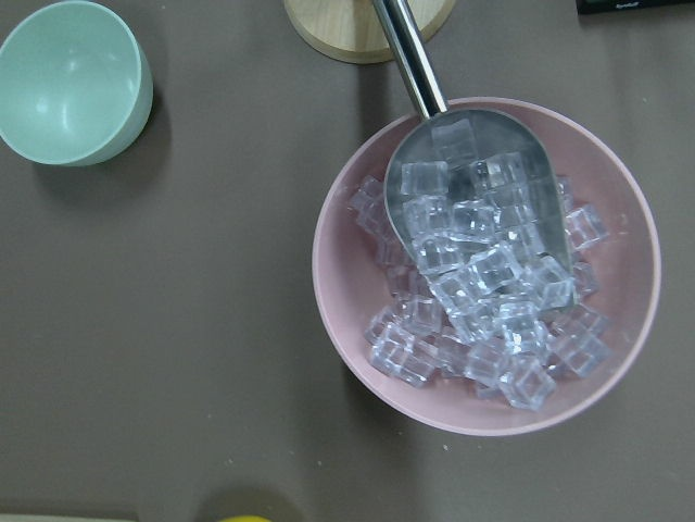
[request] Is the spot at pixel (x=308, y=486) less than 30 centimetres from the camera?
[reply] No
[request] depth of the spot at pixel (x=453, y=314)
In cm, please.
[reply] Approximately 31.0 centimetres.
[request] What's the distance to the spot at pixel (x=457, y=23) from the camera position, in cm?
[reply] Depth: 41.1 centimetres.
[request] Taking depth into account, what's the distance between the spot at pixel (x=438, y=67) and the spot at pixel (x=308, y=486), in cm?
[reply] That's roughly 35.1 centimetres.
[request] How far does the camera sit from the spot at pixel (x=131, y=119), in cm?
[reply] 39.1 centimetres or so.
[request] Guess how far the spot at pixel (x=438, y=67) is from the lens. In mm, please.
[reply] The spot at pixel (x=438, y=67) sits about 410 millimetres away.
